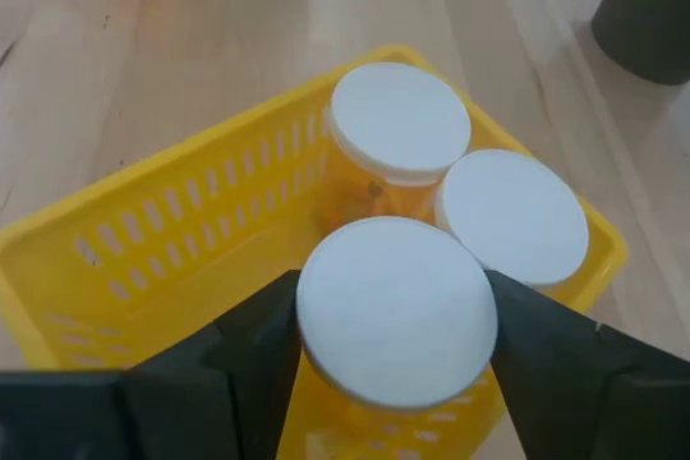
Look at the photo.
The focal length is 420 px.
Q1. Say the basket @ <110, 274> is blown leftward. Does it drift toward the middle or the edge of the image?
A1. the edge

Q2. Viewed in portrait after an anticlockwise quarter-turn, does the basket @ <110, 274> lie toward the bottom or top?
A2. bottom

